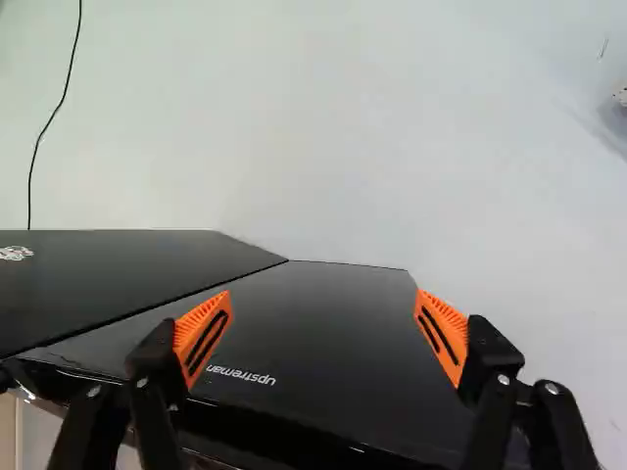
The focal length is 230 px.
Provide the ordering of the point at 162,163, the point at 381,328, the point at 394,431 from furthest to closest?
the point at 162,163 → the point at 381,328 → the point at 394,431

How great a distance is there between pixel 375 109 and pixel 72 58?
168.8 cm

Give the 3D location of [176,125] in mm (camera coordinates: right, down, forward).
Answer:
(-695, -573, 1112)

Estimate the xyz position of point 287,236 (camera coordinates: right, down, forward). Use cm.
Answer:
(-15.0, -3.9, 100.8)

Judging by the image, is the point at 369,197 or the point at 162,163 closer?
the point at 369,197

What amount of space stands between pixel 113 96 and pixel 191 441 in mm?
1708

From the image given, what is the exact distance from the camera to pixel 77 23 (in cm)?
119.7

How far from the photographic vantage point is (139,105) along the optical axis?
116.0 cm

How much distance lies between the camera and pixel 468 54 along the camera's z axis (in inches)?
31.99

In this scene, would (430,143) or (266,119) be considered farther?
(266,119)

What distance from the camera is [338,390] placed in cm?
19.9

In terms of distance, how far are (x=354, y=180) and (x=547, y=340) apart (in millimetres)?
894

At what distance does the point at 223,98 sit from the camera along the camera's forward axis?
3.424 ft

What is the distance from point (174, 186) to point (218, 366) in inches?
46.20

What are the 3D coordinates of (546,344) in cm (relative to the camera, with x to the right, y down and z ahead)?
(78.4, 34.6, 80.3)

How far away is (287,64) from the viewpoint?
96.6cm

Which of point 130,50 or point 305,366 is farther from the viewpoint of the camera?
point 130,50

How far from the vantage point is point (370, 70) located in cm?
89.2

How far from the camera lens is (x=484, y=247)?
32.97 inches

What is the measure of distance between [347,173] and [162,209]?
93.2cm

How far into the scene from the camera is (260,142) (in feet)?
3.33

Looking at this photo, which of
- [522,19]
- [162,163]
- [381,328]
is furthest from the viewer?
[162,163]

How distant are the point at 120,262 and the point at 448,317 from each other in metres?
0.60
